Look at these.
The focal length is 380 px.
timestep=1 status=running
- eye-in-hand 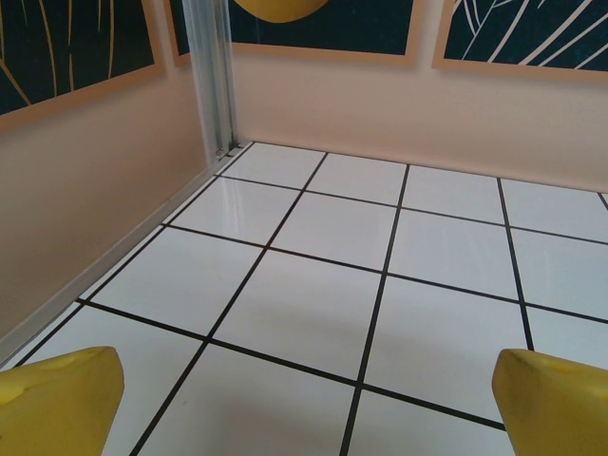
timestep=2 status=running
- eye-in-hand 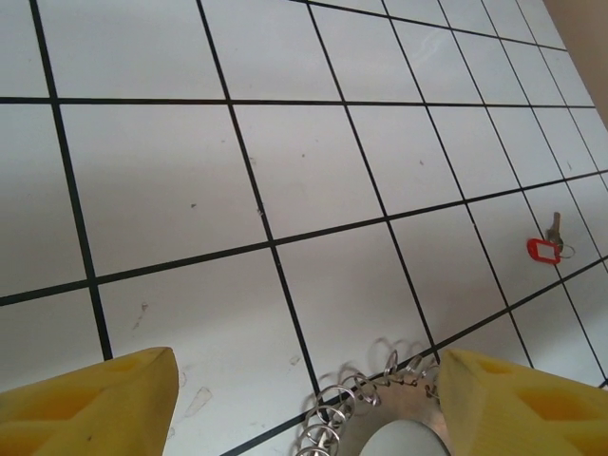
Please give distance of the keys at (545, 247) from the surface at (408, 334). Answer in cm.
My estimate is 21.5cm.
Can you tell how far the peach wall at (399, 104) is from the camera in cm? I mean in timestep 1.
45.6cm.
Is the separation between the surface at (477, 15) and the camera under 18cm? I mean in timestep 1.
No
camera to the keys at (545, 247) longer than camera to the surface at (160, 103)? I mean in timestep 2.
Yes
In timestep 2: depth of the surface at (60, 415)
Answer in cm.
It's roughly 7.1cm from the lens.
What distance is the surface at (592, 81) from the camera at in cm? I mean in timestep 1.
38.0cm, roughly.
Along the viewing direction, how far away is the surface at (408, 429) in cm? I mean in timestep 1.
Depth: 19.7cm.
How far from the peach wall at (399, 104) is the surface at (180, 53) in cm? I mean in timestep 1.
The distance is about 26.9cm.
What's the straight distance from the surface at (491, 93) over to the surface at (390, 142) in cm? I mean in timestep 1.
Around 12.5cm.
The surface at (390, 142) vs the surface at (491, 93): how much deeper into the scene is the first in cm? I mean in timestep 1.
Around 6.9cm deeper.
